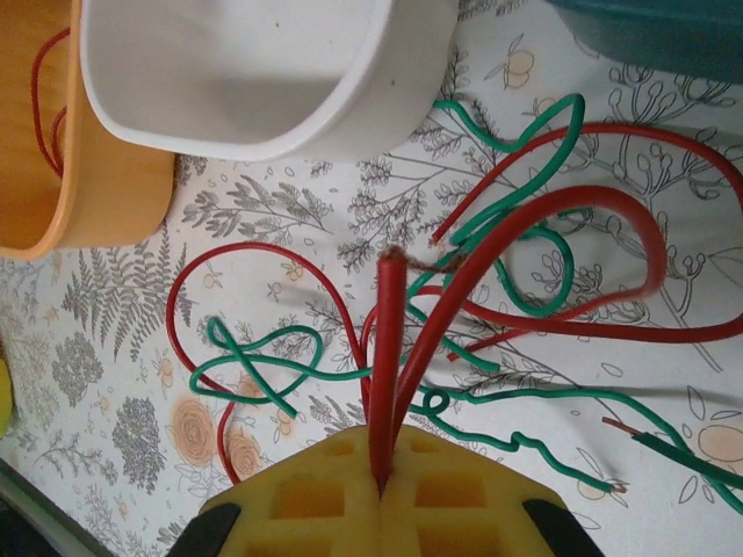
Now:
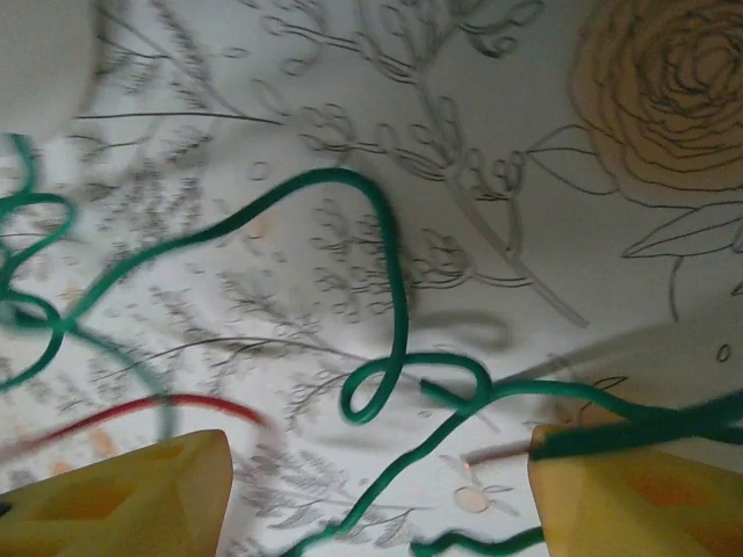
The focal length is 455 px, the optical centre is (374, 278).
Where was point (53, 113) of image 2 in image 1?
[382, 147]
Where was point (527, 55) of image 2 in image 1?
[724, 203]
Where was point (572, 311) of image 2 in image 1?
[713, 360]
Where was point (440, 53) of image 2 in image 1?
[667, 188]
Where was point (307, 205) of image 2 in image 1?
[537, 251]
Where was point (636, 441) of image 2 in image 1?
on the gripper
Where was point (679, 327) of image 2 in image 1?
out of view
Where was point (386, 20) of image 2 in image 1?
[637, 161]
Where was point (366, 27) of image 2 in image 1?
[623, 161]
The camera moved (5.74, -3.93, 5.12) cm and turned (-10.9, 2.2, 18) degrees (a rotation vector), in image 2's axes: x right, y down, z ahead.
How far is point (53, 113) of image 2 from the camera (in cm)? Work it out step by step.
Match in image 1: (382, 147)
Lens distortion: small
With the camera's turn undone = (382, 147) rotated by (10.9, -2.2, -18) degrees = (306, 55)
Parallax in x = 306 - 53 = 253 px
Pixels from centre = 306 - 374 = -68 px
Depth = (focal length * move right - pixels from centre * move ahead) / parallax = (455 * 5.74 - (-68) * 5.12) / 253 = (2611.7 - (-348.16)) / 253 = 2959.86 / 253 = 11.7 cm
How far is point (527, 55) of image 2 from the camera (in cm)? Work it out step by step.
Match in image 1: (724, 203)
Lens distortion: small
With the camera's turn undone = (724, 203) rotated by (10.9, -2.2, -18) degrees = (666, 5)
Parallax in x = 666 - 527 = 139 px
Pixels from centre = 666 - 374 = 292 px
Depth = (focal length * move right - pixels from centre * move ahead) / parallax = (455 * 5.74 - 292 * 5.12) / 139 = (2611.7 - 1495.04) / 139 = 1116.66 / 139 = 8.0 cm
